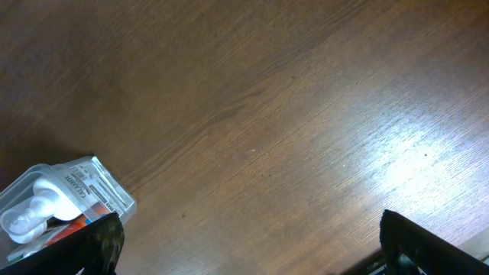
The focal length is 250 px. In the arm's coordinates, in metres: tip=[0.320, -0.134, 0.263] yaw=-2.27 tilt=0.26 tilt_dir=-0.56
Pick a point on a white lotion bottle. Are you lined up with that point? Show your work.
White lotion bottle: pixel (23, 220)
Going straight down, the gripper lands at: (250, 129)
Error right in the picture ≈ -0.240 m
Error up in the picture ≈ -0.083 m
Picture right, in the arm's axes = (cos(yaw), sin(yaw)) = (cos(-2.27), sin(-2.27)) = (-0.644, -0.765)
Picture up, in the arm's axes = (-sin(yaw), cos(yaw)) = (0.765, -0.644)
Move = error right × picture right + error up × picture up = -0.240 × (-0.644, -0.765) + (-0.083) × (0.765, -0.644) = (0.091, 0.237) m
New position = tip + move = (0.320, -0.134) + (0.091, 0.237) = (0.411, 0.103) m
Length of the move = √(0.091² + 0.237²) = 0.254 m
Lined up (within 0.02 m)? 0.254 ≥ 0.02, so no
